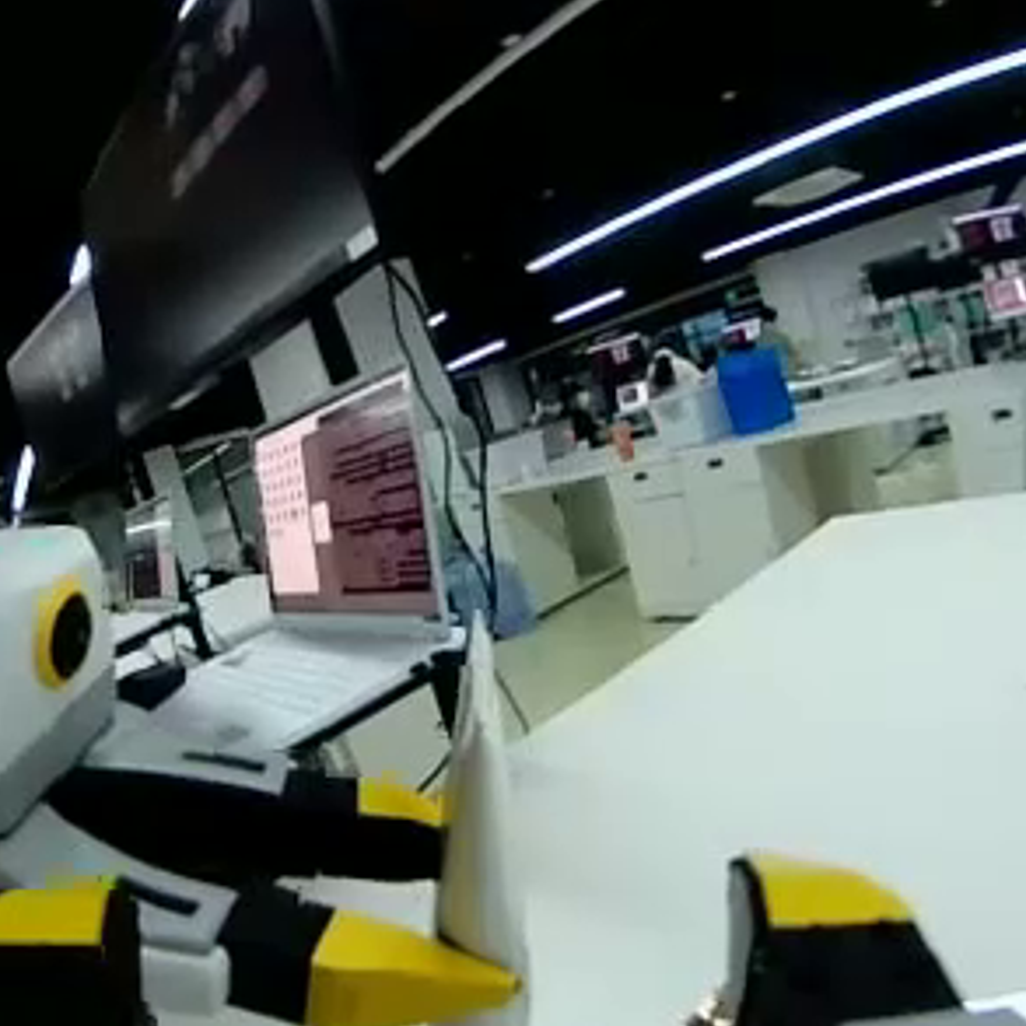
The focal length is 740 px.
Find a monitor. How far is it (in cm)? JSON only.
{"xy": [341, 467], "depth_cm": 71.1}
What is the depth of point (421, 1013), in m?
0.143
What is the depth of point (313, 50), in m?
0.425
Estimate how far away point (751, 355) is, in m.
2.674
